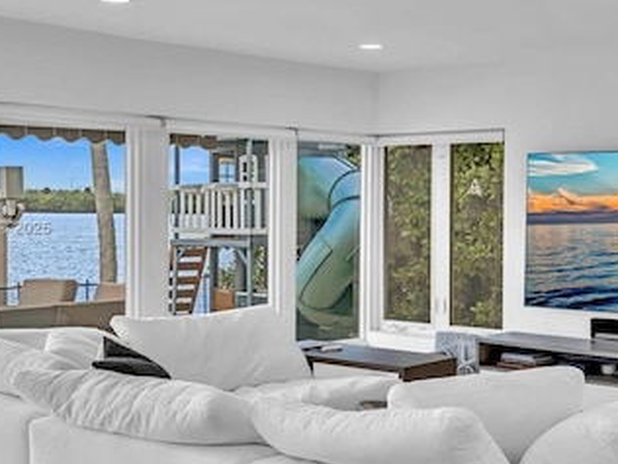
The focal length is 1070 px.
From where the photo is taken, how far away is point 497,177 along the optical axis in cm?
755

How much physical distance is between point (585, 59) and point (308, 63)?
195 centimetres

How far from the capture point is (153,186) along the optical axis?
6.78 m

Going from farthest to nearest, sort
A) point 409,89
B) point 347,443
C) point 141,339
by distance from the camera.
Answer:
point 409,89, point 141,339, point 347,443

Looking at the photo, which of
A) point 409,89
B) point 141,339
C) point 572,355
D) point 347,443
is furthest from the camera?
point 409,89

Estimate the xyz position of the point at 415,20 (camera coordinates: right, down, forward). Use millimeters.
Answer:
(575, -1139, 5750)

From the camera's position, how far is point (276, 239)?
776 centimetres

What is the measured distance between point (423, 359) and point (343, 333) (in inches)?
107

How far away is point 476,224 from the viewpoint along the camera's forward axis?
7710 millimetres

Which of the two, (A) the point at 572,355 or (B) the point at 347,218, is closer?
(A) the point at 572,355

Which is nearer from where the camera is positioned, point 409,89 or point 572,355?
point 572,355

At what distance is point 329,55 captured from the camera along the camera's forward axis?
717 cm

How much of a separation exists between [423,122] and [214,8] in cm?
269

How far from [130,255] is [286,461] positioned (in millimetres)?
3825

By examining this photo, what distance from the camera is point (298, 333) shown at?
26.3 ft

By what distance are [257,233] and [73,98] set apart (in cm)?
189

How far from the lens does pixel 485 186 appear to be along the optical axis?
7.64m

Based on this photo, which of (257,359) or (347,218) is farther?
(347,218)

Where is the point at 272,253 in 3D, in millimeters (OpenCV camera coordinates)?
(-253, 154, 7758)

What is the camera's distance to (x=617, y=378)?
6284mm

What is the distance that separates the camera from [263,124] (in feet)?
24.1

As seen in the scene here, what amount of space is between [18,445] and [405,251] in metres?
4.61

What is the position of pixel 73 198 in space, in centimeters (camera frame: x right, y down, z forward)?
(-137, -20, 649)
